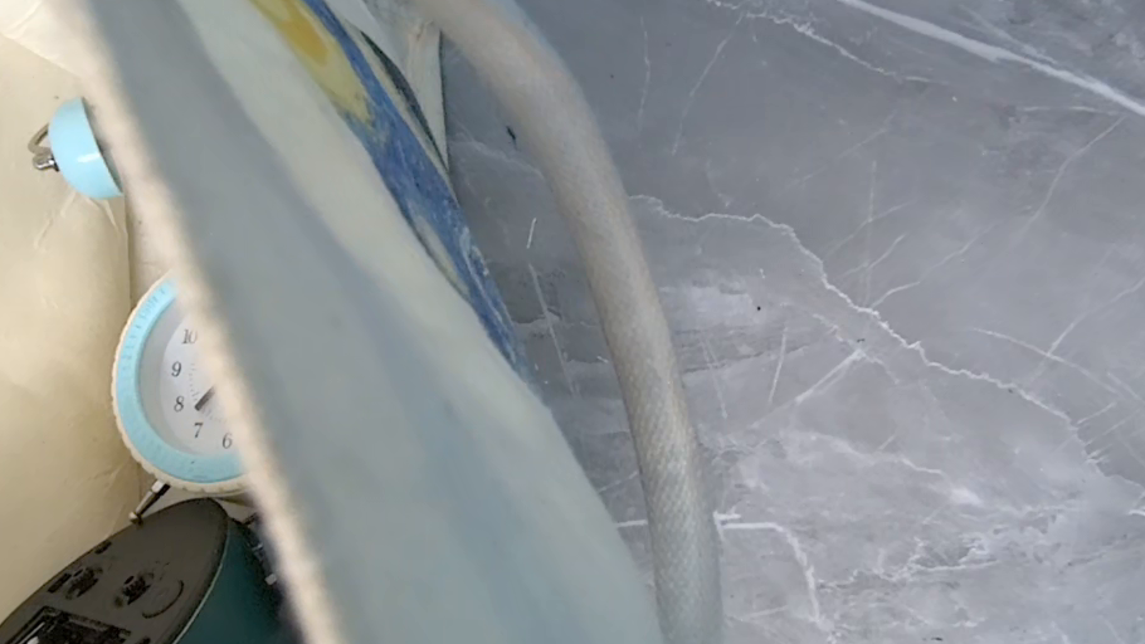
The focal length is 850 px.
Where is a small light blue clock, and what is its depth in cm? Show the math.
Pixel: (166, 409)
Edge pixels: (133, 311), (196, 490)
Size in pixels = √((196 - 133)² + (490 - 311)²) = 190 px
True size ≈ 6.1 cm
Depth = focal length · true size / size in pixels = 850 · 6.1 / 190 = 27.3 cm
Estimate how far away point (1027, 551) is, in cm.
30.3
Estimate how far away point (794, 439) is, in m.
0.319
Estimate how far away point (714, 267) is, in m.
0.332
